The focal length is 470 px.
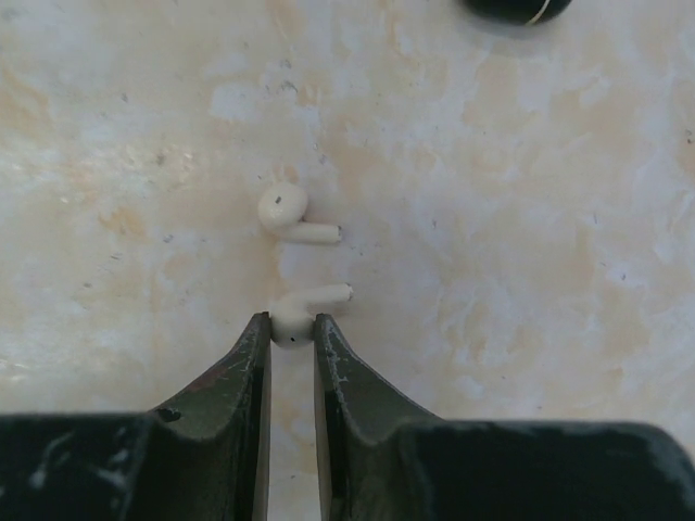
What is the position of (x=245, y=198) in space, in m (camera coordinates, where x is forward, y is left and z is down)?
(0.162, 0.036, -0.022)

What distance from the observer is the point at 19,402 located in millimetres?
148

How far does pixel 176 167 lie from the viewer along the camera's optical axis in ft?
0.508

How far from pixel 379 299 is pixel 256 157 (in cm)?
6.9

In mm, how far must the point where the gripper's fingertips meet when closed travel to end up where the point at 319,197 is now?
50

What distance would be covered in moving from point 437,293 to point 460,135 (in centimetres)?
6.1

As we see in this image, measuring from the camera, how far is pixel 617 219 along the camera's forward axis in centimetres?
20.6

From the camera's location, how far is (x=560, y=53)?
19.1 centimetres

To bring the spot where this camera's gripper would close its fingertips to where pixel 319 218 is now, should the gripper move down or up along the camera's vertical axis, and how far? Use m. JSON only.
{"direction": "up", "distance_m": 0.037}

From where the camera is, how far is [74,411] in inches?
6.02

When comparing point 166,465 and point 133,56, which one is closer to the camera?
point 166,465

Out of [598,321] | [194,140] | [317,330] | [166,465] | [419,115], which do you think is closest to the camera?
[166,465]

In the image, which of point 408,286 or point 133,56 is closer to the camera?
point 133,56

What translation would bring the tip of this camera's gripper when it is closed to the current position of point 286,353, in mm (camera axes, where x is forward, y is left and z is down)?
(24, 6, 13)

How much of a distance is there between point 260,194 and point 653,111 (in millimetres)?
168

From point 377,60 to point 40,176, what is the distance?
0.121 meters

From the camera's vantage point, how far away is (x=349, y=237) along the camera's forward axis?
0.174 m

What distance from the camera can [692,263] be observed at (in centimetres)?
21.9

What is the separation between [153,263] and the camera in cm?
15.6

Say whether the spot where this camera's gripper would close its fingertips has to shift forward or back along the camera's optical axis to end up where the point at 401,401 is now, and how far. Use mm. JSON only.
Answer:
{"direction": "back", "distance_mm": 63}

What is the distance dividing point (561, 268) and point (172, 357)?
158 mm

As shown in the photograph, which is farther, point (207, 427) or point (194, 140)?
point (194, 140)

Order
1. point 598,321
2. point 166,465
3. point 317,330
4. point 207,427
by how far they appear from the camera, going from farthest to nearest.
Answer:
point 598,321 > point 317,330 > point 207,427 > point 166,465

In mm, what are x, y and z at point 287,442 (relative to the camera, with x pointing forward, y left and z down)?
(175, 23, 69)

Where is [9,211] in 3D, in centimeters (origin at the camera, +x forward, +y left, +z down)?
(14.1, 10.9, -1.6)

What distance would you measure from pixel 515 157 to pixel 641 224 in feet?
0.220

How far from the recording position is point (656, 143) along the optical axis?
20.7 centimetres
